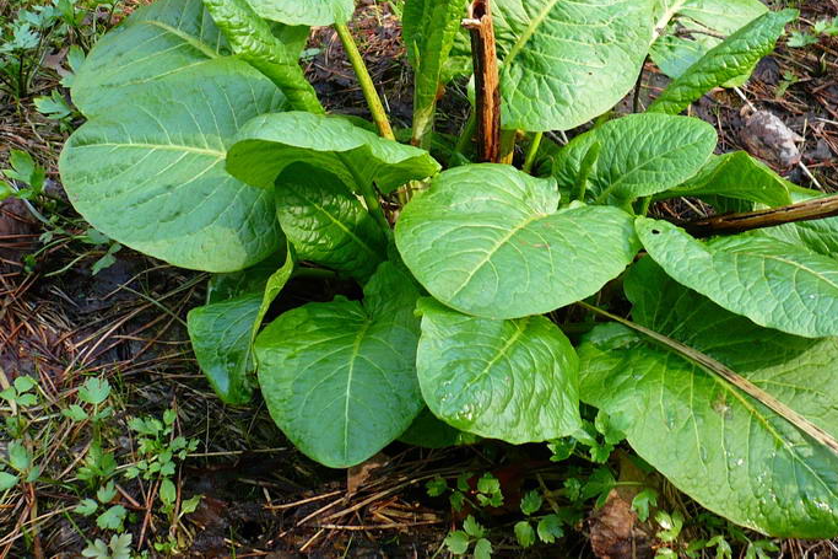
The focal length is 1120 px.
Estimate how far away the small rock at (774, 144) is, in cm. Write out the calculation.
Edge pixels: (740, 119), (801, 159)
Physical span ≈ 6.1 cm
Span in the image = √((801 - 740)² + (159 - 119)²) = 73 px
Depth = focal length × physical span / span in the image = 1120 × 6.1 / 73 = 93.6 cm
